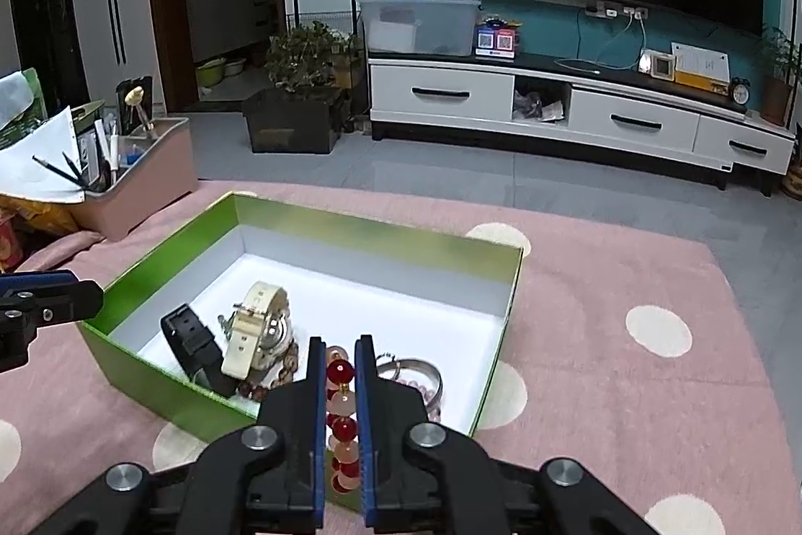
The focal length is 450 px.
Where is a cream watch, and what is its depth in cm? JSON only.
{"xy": [259, 329], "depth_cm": 29.2}
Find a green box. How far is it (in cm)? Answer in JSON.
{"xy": [434, 297], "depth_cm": 37.8}
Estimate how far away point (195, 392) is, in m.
0.225
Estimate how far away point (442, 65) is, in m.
1.652
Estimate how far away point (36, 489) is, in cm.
22.2
